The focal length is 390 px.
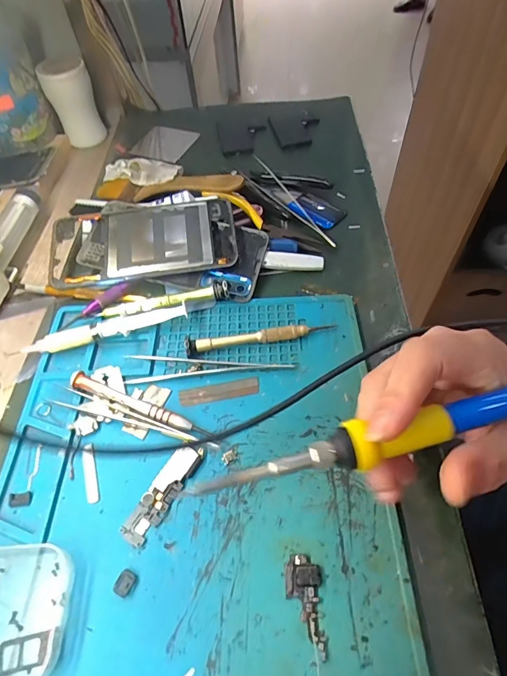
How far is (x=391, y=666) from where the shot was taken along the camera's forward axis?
0.628 ft

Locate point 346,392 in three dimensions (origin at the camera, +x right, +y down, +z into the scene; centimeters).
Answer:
(6.5, 3.8, 27.5)

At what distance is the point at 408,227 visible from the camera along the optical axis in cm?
129.7

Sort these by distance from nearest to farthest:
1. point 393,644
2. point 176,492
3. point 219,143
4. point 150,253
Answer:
1. point 393,644
2. point 176,492
3. point 150,253
4. point 219,143

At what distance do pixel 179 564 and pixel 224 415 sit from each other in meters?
0.09

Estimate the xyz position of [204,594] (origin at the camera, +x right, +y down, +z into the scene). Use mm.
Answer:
(-27, 141, 215)

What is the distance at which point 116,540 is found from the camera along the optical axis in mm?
231

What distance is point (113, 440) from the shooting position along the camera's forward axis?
0.27 m

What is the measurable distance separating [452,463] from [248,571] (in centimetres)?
12.8

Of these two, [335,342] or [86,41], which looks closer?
[335,342]

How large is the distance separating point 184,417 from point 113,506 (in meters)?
0.07

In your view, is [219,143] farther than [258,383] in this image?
Yes

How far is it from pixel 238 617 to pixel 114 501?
99mm

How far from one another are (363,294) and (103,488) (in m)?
0.24

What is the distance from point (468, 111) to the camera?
0.84 meters

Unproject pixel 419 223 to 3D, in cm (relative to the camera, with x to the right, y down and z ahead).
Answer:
(53.2, -36.6, 125.9)

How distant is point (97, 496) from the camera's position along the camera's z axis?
0.25m

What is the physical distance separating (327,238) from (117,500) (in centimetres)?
27.0

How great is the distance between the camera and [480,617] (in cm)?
20.1

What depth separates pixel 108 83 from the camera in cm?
48.6

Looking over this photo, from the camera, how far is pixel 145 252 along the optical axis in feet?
1.10

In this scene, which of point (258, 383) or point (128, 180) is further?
point (128, 180)

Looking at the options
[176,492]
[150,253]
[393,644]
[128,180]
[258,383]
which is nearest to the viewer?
[393,644]
